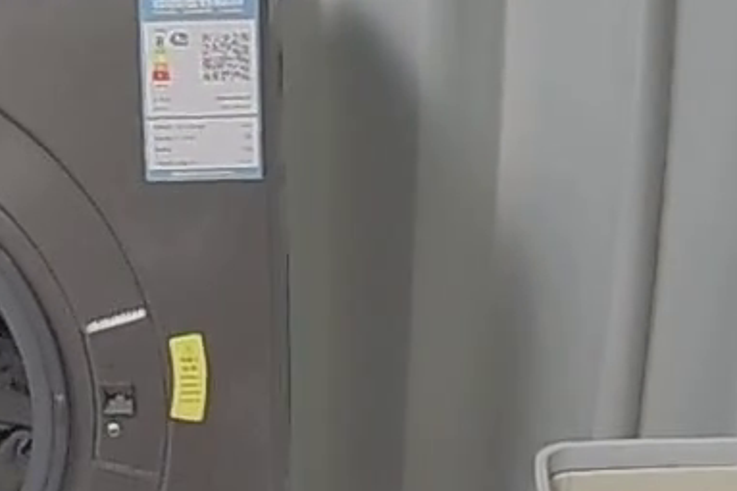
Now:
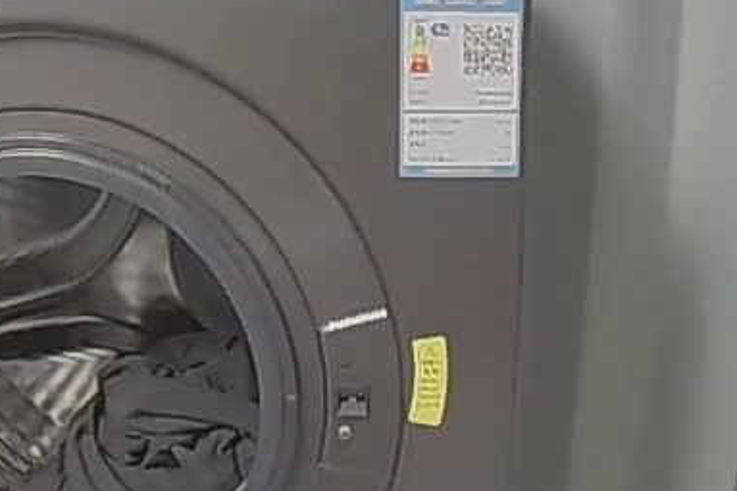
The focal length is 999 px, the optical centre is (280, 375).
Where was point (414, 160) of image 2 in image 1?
[161, 166]
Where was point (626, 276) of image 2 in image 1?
[454, 273]
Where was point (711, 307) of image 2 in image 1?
[542, 301]
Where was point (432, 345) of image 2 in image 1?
[189, 343]
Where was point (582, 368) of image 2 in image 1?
[412, 364]
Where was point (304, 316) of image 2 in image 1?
[69, 319]
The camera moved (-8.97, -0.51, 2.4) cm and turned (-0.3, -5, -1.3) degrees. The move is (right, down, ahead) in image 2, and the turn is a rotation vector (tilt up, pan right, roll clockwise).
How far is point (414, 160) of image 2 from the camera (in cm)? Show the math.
Same point in image 1: (161, 166)
Lens distortion: small
Without the rotation = (161, 166) rotated by (0.3, 5, 1.3) degrees = (253, 160)
Shift in x = 253 − 414 = -161 px
Pixels from centre = 253 − 280 = -27 px
Depth = (focal length × move right − pixels from centre × move ahead) ÷ shift = (999 × (-8.97) − (-27) × 2.4) ÷ (-161) = (-8961.03 − (-64.8)) ÷ (-161) = -8896.23 ÷ (-161) = 55.3 cm
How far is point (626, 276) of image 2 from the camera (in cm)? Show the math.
Same point in image 1: (454, 273)
Lens distortion: too large to triangulate
Depth ≈ 110.1 cm
